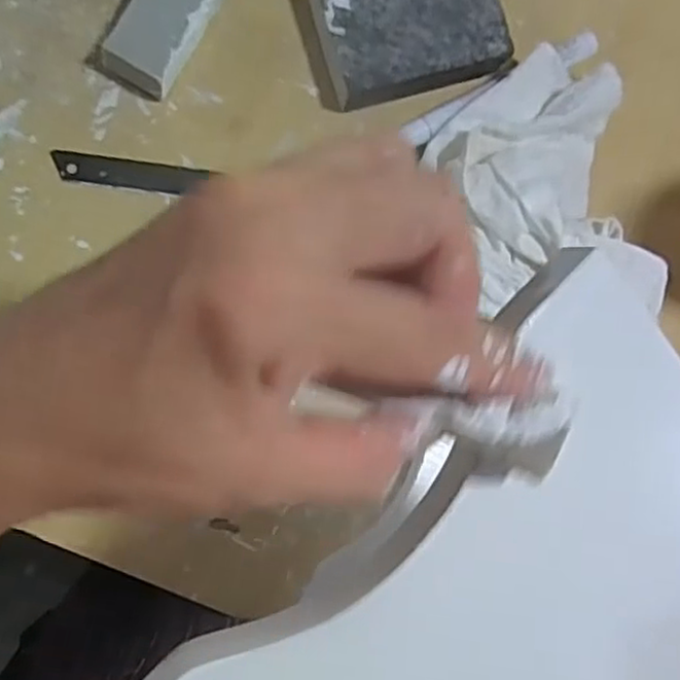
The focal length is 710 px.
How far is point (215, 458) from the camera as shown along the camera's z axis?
152 mm

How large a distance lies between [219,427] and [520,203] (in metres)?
0.278

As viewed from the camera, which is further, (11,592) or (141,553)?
(11,592)

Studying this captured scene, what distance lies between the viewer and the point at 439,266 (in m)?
0.170

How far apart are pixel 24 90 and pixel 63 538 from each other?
0.790ft

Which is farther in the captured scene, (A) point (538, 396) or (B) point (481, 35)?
(B) point (481, 35)

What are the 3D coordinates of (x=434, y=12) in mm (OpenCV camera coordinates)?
(50, -176, 411)

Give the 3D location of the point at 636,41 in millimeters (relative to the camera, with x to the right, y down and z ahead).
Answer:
(175, -176, 462)

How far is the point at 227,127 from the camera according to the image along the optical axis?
1.324 feet

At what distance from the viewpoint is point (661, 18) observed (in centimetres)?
46.6

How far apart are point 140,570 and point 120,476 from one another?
0.240 meters

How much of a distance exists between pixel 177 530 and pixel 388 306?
0.877 ft

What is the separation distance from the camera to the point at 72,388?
144 millimetres

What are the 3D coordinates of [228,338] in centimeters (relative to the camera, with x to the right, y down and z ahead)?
(-2.1, 0.0, 13.5)

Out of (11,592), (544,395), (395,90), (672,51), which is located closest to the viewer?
(544,395)

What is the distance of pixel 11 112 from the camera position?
38.0 centimetres

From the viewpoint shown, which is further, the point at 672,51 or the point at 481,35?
the point at 672,51

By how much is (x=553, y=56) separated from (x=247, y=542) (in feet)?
1.060

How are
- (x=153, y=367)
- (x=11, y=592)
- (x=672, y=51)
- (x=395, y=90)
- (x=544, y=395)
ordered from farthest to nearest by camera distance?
(x=11, y=592) > (x=672, y=51) > (x=395, y=90) > (x=544, y=395) > (x=153, y=367)

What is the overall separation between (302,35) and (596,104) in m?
0.170

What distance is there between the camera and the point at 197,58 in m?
0.403

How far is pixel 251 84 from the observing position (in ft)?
1.343

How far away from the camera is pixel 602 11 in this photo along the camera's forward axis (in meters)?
0.458
